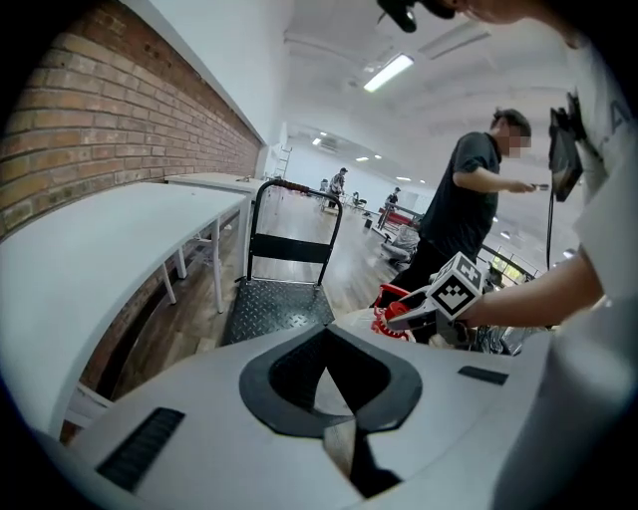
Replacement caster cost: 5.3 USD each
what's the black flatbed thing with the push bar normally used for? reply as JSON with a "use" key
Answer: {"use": "moving heavy or bulky loads across a floor"}
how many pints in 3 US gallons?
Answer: 24 US pints
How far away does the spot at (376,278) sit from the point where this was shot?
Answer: Approx. 1.89 m
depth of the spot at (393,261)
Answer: Approx. 2.50 m
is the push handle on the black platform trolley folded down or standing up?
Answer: The trolley's handle is standing up.
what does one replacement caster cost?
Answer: 5.3 USD
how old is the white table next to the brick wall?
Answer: Can't tell from a photo.
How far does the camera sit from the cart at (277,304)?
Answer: Approx. 0.86 m
